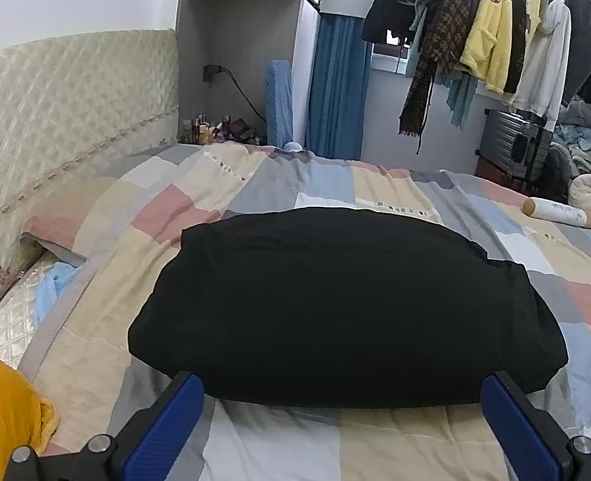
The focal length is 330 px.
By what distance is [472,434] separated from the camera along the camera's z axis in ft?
1.076

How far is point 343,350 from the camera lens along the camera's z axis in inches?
12.15

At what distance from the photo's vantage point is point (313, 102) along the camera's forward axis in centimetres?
224.3

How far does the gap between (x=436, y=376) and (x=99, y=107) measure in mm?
1036

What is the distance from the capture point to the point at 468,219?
2.764 ft

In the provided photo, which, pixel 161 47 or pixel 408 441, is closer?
pixel 408 441

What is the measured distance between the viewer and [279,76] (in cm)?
125.4

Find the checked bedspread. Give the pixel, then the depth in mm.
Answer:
[399, 467], 300 mm

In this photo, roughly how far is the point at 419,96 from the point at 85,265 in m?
1.619

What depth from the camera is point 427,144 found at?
7.888 feet

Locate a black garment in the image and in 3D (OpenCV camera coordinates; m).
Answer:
(340, 306), at (0.045, 0.067, 0.328)

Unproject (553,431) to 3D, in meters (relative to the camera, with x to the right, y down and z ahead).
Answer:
(0.067, 0.049, 0.056)

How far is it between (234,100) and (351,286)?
5.006 ft

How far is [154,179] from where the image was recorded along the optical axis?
0.782m

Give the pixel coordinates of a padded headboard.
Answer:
(24, 103)

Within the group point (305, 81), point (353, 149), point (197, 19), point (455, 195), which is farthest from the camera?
point (353, 149)

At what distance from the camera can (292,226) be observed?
426 millimetres

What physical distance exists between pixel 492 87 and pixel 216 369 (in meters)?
1.580

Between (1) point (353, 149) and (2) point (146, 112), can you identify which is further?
(1) point (353, 149)

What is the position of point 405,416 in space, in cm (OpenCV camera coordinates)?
(13.6, 22.2, 35.8)
